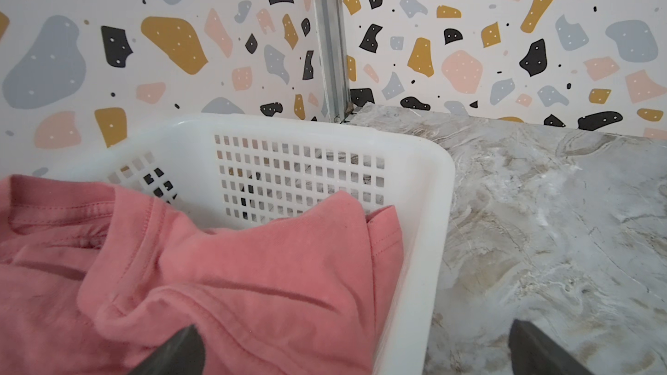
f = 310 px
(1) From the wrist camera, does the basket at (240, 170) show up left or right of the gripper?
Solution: I'd say left.
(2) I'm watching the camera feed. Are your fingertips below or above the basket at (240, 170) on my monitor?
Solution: In the image, the fingertips are below the basket at (240, 170).
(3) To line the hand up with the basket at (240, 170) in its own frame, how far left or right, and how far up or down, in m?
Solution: The gripper should go 0.105 metres to the left and 0.045 metres down.
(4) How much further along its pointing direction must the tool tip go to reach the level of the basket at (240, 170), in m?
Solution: The basket at (240, 170): 0.197 metres.
